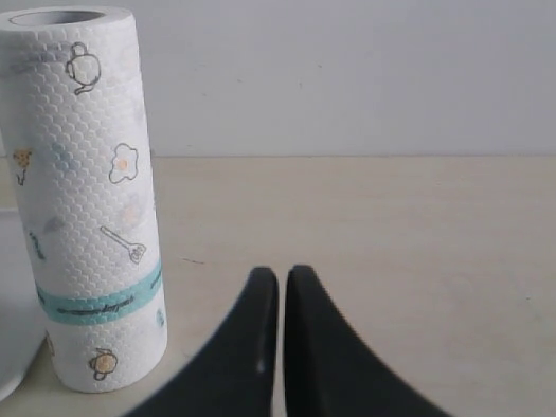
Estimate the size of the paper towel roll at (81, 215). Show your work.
Real size ≈ 25.6 cm
Edges: (54, 8), (104, 391)
Size in the image = √((104 − 54)² + (391 − 8)²) = 386 px
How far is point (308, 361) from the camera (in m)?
0.079
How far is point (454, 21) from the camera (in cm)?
62.8
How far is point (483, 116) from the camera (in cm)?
68.3
